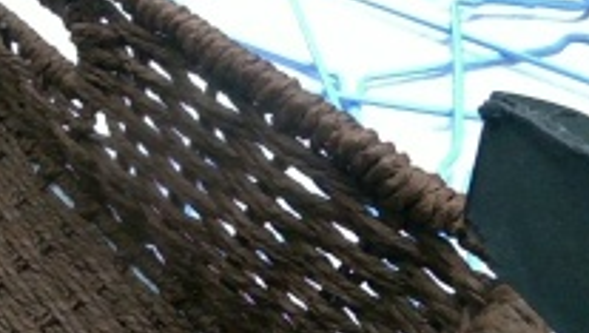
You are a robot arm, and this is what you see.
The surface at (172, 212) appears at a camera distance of 189 millimetres.
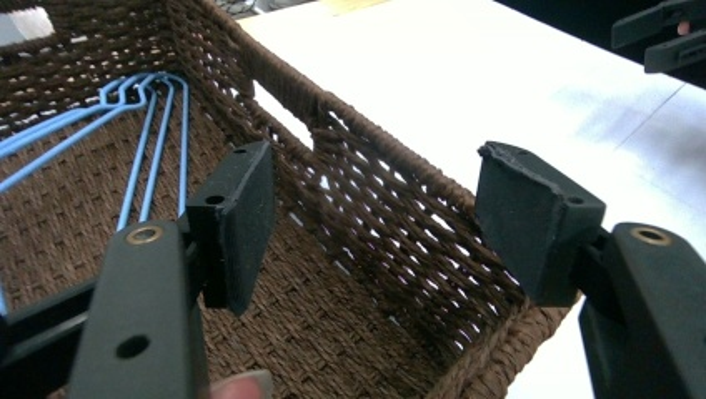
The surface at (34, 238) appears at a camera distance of 242 millimetres.
